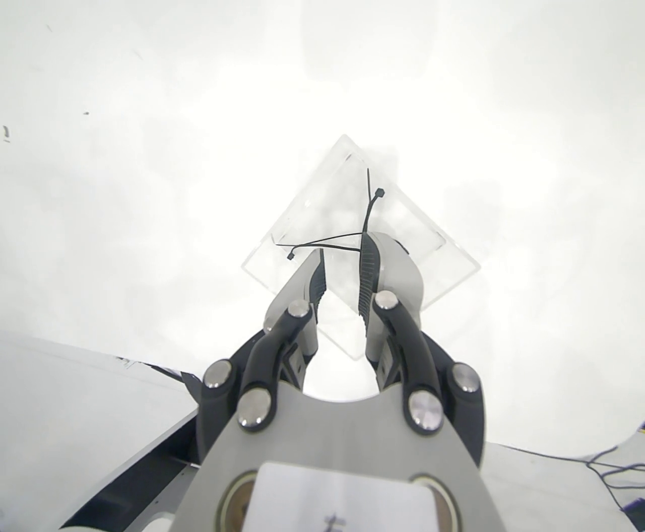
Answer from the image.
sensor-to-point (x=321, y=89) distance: 13.3cm
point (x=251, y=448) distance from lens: 5.0cm
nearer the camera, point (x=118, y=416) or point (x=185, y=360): point (x=185, y=360)
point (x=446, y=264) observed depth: 15.8cm
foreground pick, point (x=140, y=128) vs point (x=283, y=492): point (x=283, y=492)
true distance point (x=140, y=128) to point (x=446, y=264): 23.5cm
